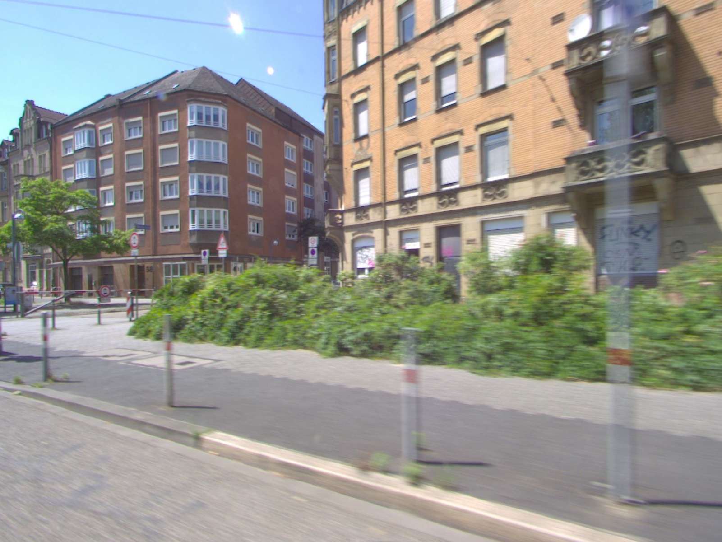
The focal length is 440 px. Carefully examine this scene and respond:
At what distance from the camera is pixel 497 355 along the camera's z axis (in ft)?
21.6

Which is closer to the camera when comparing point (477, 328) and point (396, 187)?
point (477, 328)

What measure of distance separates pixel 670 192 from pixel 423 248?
9.77m

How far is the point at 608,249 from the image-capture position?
13760mm

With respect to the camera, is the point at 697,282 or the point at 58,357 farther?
the point at 58,357

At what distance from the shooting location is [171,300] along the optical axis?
12.7 m

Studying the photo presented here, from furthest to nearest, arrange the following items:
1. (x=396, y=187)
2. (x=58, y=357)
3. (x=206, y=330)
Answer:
(x=396, y=187), (x=206, y=330), (x=58, y=357)

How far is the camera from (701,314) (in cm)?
641

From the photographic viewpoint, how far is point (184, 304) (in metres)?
12.5

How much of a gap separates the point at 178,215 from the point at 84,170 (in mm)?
12874

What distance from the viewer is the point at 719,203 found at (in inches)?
449

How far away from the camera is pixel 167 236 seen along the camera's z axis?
38.4 metres

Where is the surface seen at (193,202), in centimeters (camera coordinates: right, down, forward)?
(-1343, -532, 3658)

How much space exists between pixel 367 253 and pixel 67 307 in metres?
16.7

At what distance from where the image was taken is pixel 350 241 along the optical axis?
2353cm

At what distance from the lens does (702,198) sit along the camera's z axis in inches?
461

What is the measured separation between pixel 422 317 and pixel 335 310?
2165mm

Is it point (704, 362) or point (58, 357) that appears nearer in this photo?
point (704, 362)

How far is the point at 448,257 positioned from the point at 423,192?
3.11 m

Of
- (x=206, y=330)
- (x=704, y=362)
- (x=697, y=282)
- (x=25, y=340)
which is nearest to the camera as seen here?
(x=704, y=362)

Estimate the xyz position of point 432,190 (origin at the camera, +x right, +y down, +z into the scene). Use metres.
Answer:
(3.13, -3.38, 19.34)

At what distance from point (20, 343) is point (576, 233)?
1597cm

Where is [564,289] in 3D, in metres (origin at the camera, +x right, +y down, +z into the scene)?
(3.36, 0.29, 7.15)
